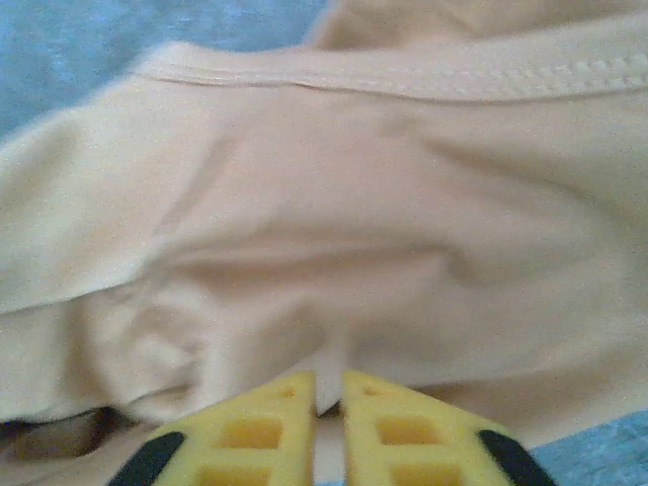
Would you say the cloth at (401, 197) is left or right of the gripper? right
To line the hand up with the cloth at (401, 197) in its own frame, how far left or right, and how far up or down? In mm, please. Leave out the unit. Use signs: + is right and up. (24, 27)
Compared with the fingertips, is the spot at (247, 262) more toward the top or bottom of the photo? top
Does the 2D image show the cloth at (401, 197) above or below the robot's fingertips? above
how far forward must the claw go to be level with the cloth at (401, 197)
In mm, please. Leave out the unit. 57
